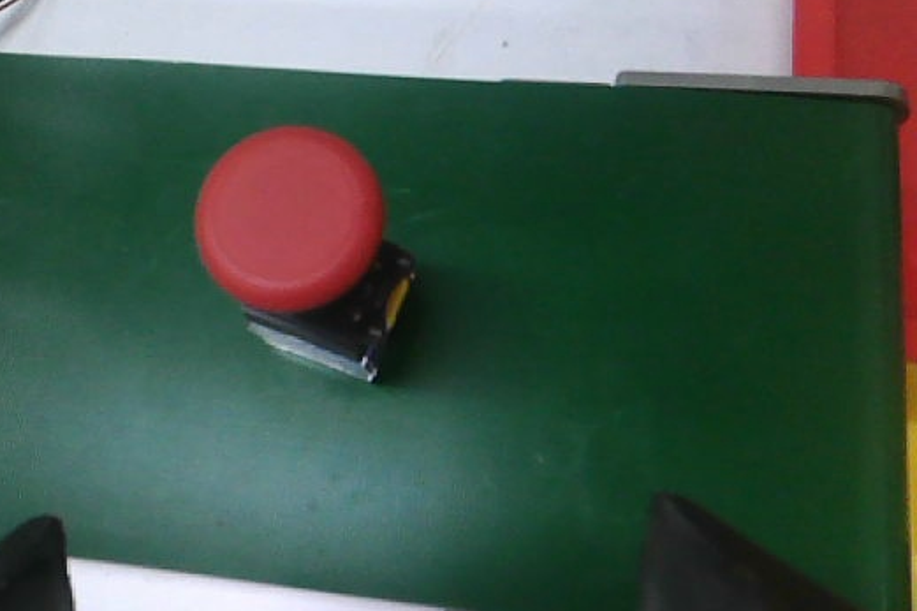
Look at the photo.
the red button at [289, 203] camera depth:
16.9 cm.
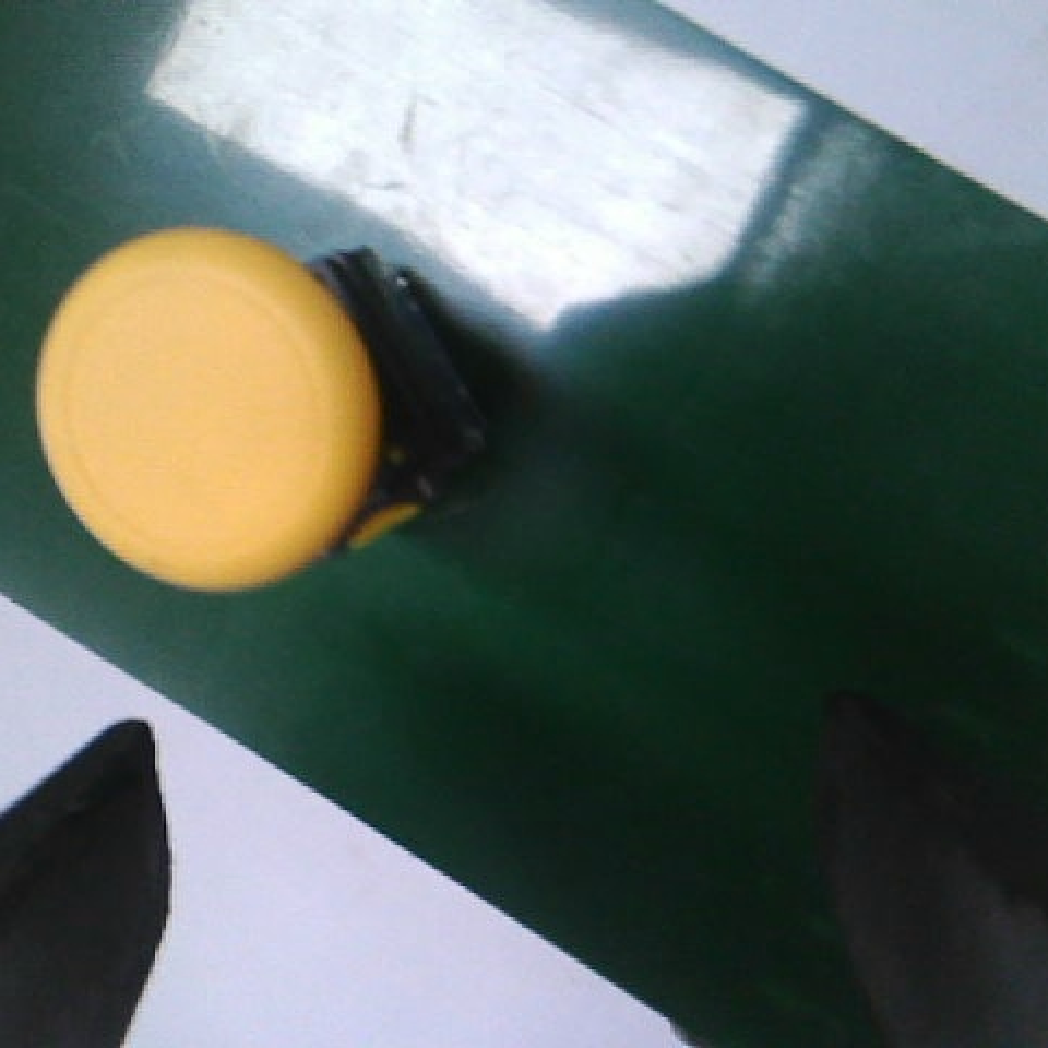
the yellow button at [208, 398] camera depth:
11.3 cm.
